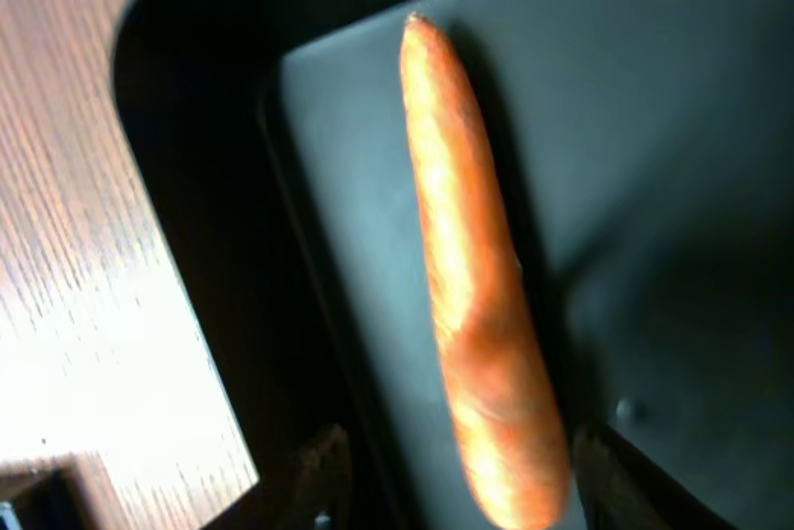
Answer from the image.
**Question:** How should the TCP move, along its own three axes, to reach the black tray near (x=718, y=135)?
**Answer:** right by 63 mm; up by 50 mm; forward by 53 mm

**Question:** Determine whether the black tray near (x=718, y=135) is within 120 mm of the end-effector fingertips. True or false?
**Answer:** true

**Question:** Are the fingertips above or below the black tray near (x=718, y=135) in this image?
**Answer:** below

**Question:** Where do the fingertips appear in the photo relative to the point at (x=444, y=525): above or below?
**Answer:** above

